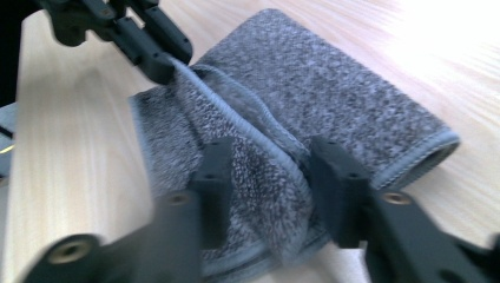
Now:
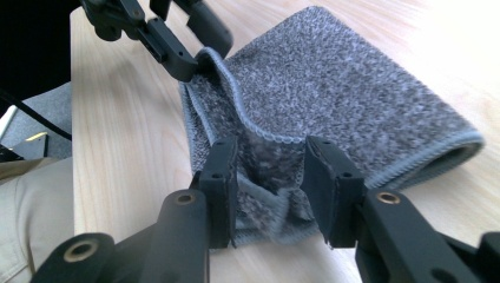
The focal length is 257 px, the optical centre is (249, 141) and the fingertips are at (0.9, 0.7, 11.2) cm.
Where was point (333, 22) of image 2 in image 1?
[289, 25]
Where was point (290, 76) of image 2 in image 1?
[251, 87]
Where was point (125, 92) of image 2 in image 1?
[73, 108]
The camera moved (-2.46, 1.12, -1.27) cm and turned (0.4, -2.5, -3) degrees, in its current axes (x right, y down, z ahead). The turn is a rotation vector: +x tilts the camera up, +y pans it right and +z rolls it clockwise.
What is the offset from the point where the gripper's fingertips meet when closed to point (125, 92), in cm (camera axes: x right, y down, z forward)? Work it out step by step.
In image 1: (73, 108)
Lens distortion: small
Corrected for the turn = (73, 108) rotated by (-0.4, 2.5, 3) degrees = (91, 102)
Disparity in x = 91 − 125 = -34 px
Pixels from centre = 91 − 249 = -158 px
Depth = (focal length × move right − pixels from centre × move ahead) ÷ disparity = (257 × (-2.46) − (-158) × (-1.27)) ÷ (-34) = (-632.22 − 200.66) ÷ (-34) = -832.88 ÷ (-34) = 24.5 cm
Right of the camera = (x − centre x) × depth ÷ focal length = (125 − 249) × 24.5 ÷ 257 = -11.8 cm
Down from the camera = (y − centre y) × depth ÷ focal length = (92 − 141) × 24.5 ÷ 257 = -4.7 cm
Offset = (right, down, depth) − fingertips = (-11.8, -4.7, 24.5) − (0.9, 0.7, 11.2) = (-12.7, -5.4, 13.3) cm
Would the fingertips close on that exact spot? no
